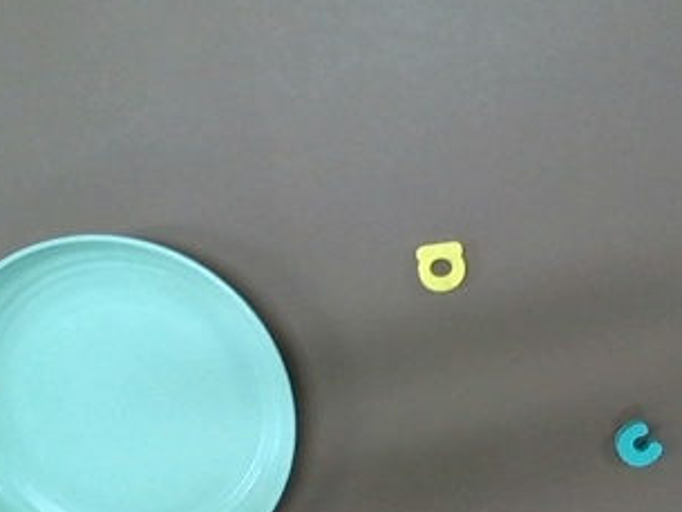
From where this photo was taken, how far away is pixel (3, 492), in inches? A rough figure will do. Looks like 19 inches.
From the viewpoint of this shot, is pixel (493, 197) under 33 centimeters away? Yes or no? no
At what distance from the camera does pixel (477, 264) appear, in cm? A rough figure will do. Approximately 46 centimeters.
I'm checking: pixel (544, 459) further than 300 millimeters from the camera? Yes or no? yes
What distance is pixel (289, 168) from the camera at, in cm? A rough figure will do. Roughly 46 centimeters from the viewpoint.
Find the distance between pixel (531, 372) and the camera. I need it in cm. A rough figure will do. 46 centimeters or so.
